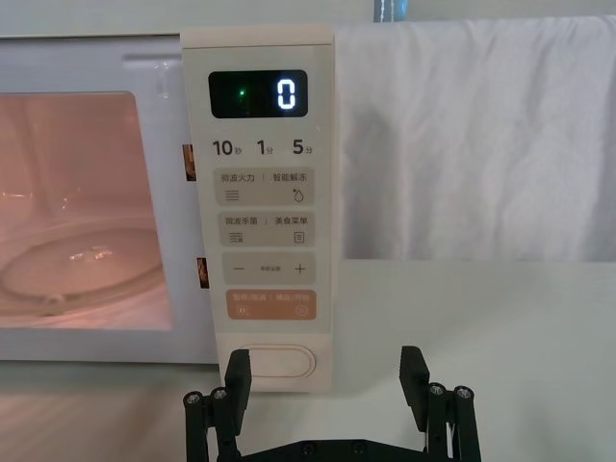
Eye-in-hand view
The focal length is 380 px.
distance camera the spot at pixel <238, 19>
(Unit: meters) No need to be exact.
~0.67m.

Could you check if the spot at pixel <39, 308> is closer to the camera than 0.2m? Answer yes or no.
No.

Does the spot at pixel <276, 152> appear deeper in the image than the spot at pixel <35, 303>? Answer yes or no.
No.

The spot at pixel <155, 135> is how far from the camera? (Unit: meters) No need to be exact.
~0.21m.

